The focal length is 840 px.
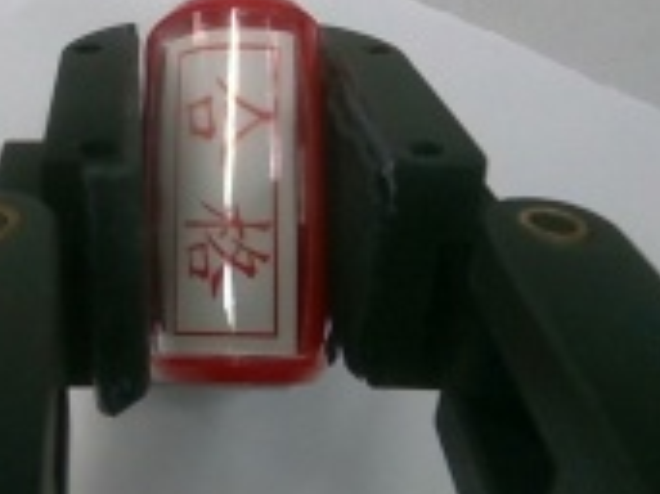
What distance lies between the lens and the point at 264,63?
0.102m

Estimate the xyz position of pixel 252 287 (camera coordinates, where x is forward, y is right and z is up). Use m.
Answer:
(0.100, -0.009, -0.005)

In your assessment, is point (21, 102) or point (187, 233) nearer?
point (187, 233)

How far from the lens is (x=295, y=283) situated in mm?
101

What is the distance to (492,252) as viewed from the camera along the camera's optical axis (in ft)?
0.267

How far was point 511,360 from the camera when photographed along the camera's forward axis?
7.7cm

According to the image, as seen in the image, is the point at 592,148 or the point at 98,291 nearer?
the point at 98,291

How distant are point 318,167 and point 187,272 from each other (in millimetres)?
21

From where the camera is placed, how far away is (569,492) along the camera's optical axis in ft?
0.222

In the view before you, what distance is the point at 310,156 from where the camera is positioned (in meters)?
0.103

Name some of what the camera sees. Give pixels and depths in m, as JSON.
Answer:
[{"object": "red stamp", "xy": [229, 218], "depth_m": 0.099}]

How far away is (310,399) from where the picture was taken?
0.130 meters

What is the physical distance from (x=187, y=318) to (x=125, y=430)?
0.109 feet

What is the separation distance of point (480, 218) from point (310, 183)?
0.024 m

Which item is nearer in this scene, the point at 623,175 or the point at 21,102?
the point at 21,102

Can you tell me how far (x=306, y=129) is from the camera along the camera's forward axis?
0.341 ft

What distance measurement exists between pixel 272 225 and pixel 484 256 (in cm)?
2.8

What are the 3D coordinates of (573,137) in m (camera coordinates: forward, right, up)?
(0.145, 0.038, 0.018)
